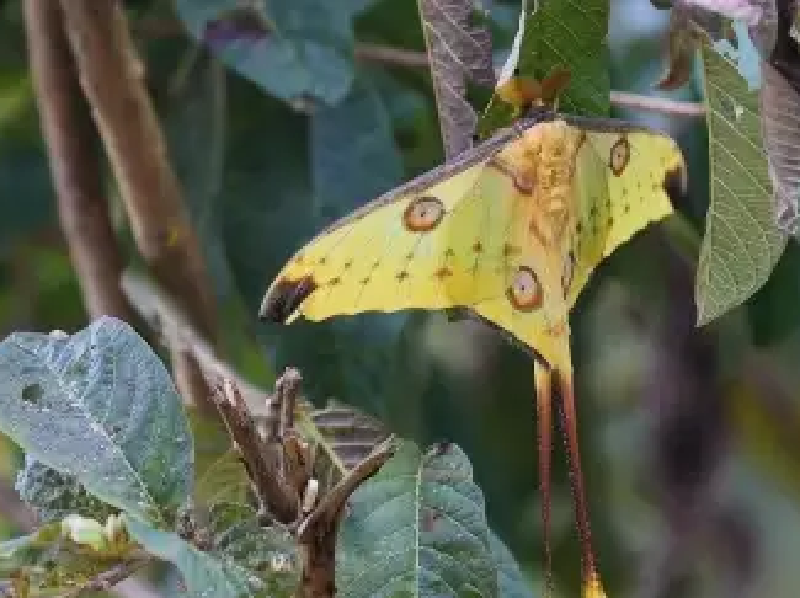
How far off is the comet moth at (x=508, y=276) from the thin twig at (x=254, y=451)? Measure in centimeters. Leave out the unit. 10.4
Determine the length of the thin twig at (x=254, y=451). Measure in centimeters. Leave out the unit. 5.3
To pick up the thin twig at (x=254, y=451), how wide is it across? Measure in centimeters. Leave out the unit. 0.8
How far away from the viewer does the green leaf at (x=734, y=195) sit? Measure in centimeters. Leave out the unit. 75.6
